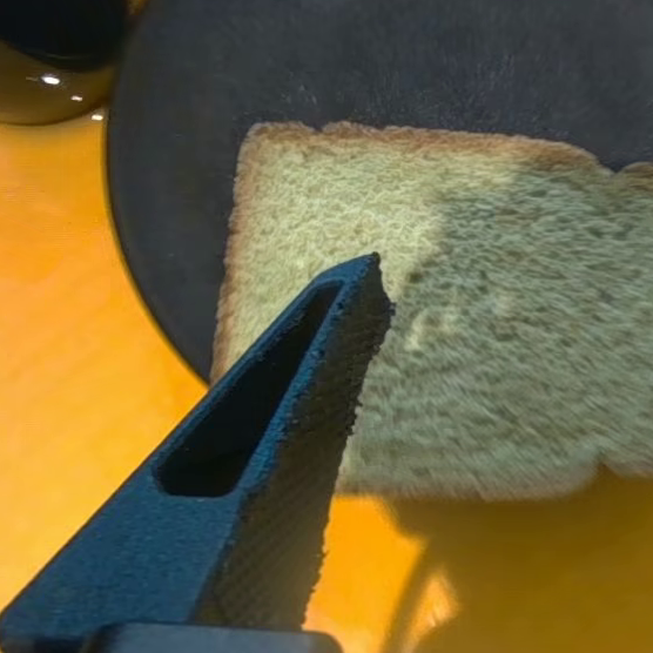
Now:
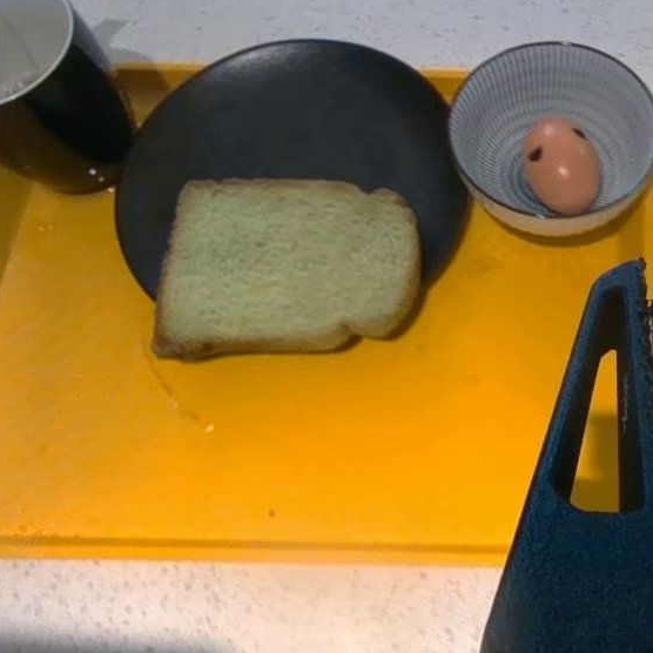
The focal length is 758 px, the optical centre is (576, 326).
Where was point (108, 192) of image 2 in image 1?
[91, 122]
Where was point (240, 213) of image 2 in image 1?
[366, 202]
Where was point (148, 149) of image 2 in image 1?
[163, 40]
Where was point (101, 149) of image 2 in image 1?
[66, 38]
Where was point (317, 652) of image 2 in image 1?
out of view
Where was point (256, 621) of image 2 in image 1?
out of view
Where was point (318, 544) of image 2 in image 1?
out of view
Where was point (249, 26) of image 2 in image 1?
out of view
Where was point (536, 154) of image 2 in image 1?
out of view
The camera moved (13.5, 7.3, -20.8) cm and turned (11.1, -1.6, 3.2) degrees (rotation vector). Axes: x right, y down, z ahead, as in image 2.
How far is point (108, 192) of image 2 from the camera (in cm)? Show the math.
In image 1: (91, 122)
Lens distortion: too large to triangulate
Depth by eye ≈ 45.3 cm
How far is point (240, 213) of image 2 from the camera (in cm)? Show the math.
In image 1: (366, 202)
Lens distortion: small
With the camera's turn undone = (366, 202) rotated by (-11.1, 1.6, -3.2) degrees = (388, 361)
Shift in x = 388 - 240 = 148 px
Pixels from centre = 388 - 576 = -188 px
Depth = (focal length × move right - pixels from centre × move ahead) / shift = (758 × 13.5 - (-188) × (-20.8)) / 148 = (10233 - 3910.4) / 148 = 6322.6 / 148 = 42.7 cm
